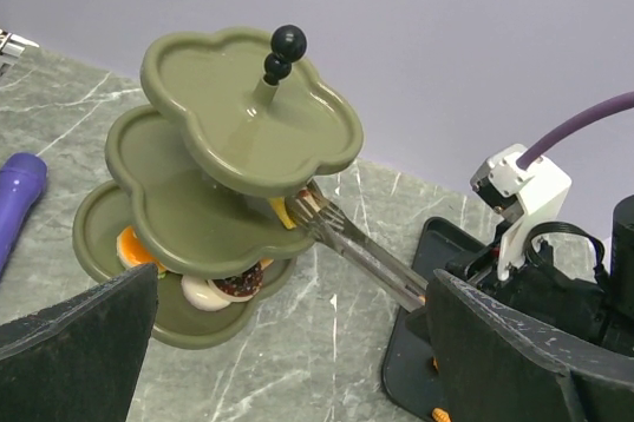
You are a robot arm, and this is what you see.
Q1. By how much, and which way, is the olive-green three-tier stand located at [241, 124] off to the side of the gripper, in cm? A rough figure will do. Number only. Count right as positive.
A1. -5

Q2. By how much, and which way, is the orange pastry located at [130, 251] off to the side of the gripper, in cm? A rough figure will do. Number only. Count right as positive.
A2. -20

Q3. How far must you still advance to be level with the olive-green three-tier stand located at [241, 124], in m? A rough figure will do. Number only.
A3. 0.23

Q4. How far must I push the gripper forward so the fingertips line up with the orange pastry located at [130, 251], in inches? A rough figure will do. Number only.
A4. 9

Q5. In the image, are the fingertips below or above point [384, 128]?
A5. below

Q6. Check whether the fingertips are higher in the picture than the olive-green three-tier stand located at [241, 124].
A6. no

